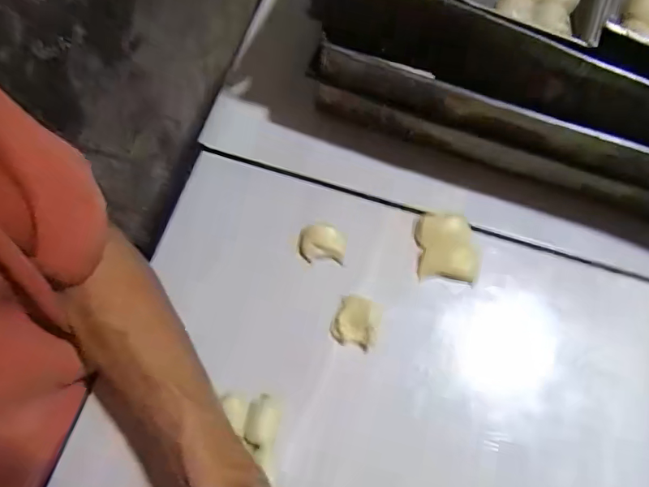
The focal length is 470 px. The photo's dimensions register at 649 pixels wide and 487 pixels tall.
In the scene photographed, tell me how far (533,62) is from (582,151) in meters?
0.10

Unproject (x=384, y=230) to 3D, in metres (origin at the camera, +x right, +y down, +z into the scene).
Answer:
(0.061, -0.013, 0.468)

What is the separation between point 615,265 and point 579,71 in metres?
0.21

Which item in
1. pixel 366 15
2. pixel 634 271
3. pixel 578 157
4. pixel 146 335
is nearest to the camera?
pixel 146 335

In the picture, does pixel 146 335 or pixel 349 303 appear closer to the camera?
pixel 146 335

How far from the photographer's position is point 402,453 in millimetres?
427

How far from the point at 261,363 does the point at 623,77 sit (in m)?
0.38

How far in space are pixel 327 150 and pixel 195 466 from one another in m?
0.32

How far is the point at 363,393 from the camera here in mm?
438

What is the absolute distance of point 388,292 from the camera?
0.44 metres

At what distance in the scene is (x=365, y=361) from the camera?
0.44m

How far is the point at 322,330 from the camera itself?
0.44 meters

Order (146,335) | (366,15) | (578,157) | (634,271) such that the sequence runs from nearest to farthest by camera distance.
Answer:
(146,335) < (366,15) < (578,157) < (634,271)

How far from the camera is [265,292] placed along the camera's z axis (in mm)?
454

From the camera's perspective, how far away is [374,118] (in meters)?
0.46

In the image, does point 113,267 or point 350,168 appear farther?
point 350,168

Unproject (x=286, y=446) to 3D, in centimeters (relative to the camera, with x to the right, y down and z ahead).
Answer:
(-3.5, 18.7, 43.0)

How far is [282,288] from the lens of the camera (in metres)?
0.45

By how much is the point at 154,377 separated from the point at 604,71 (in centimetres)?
38.2

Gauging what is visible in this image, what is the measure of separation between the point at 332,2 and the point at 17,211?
0.888 ft

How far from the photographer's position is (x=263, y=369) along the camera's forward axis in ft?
1.46

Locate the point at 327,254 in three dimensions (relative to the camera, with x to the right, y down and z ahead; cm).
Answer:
(0.3, 1.1, 45.3)

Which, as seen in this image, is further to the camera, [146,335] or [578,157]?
[578,157]
